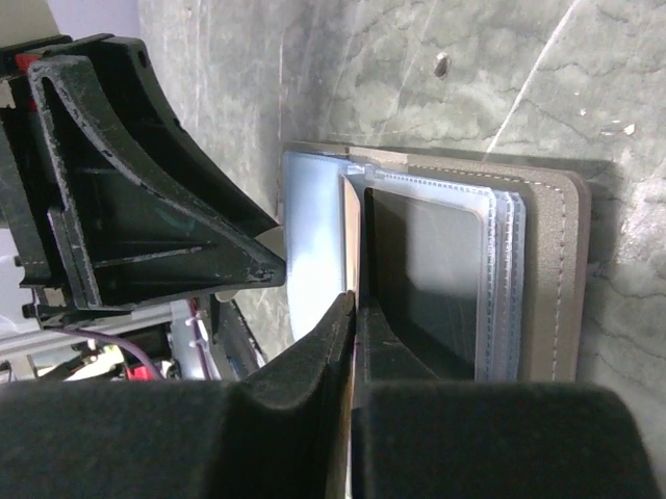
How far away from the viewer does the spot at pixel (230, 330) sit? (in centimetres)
The camera is 41.7 centimetres from the spot at pixel (230, 330).
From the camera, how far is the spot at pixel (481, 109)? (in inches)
I'd estimate 4.3 inches.
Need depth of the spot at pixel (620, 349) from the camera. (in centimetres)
I'd estimate 8.6 centimetres.
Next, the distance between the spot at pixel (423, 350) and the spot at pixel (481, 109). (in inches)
About 2.7 inches apart.
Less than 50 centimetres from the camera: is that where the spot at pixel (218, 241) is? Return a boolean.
true
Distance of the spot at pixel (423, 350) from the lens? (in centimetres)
The spot at pixel (423, 350) sits about 13.1 centimetres away.
